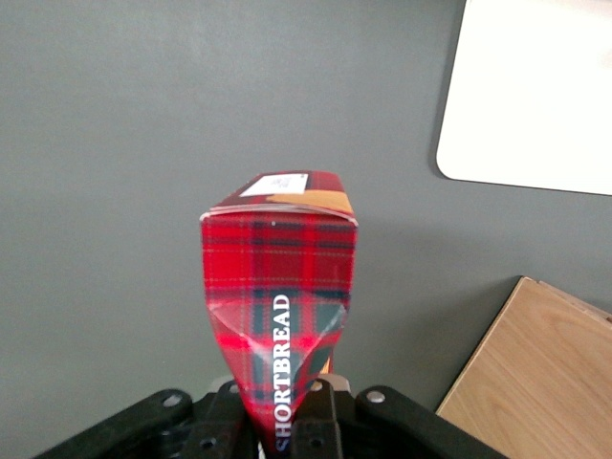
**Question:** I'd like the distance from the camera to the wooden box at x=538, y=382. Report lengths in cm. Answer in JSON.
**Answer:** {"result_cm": 52.2}

